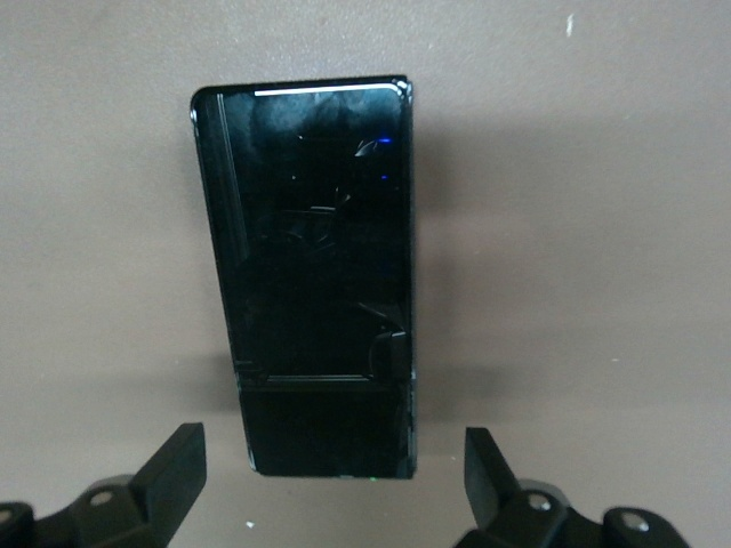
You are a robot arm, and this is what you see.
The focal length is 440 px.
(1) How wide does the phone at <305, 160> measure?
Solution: 6.8 cm
